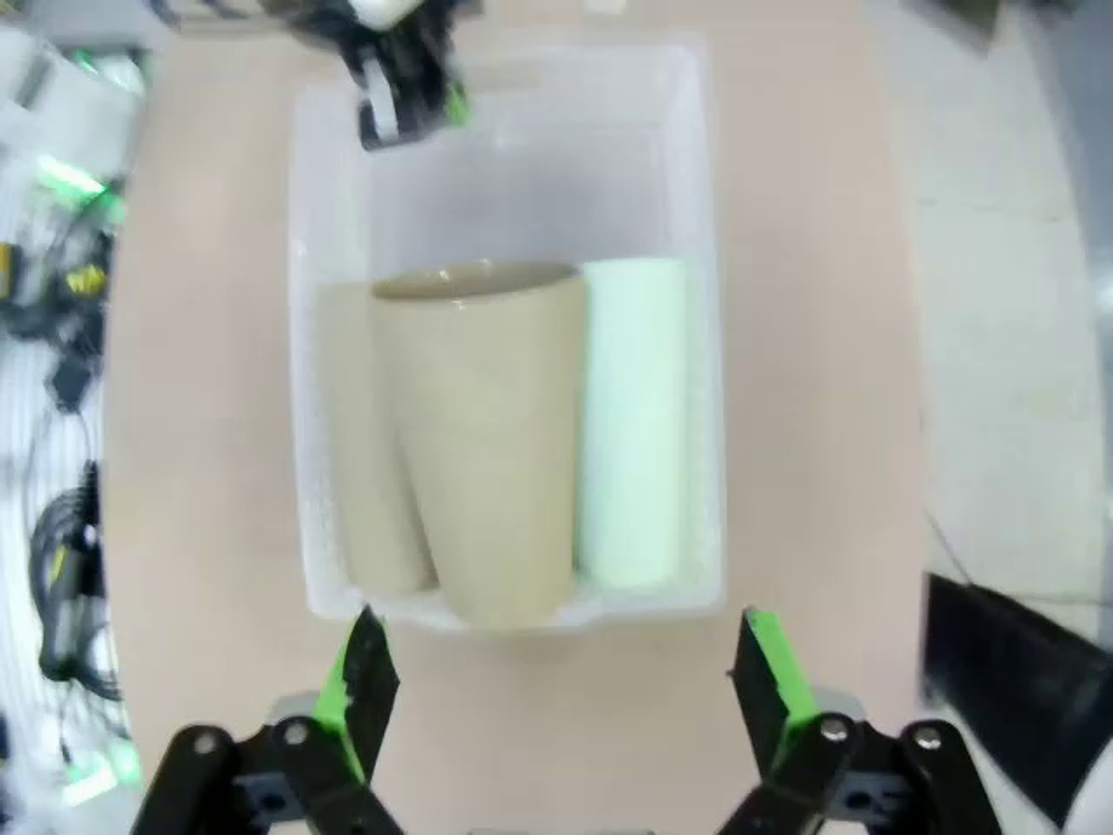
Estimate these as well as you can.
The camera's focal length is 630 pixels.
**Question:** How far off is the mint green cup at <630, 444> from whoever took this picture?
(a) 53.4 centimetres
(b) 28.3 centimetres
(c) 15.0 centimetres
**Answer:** (b)

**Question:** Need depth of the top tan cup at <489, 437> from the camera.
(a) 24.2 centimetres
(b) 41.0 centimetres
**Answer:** (a)

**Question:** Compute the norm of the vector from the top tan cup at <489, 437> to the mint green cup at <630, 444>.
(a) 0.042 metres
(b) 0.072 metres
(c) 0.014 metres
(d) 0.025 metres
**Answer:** (b)

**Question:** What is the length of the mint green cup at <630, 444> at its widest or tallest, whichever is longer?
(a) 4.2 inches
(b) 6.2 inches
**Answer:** (b)

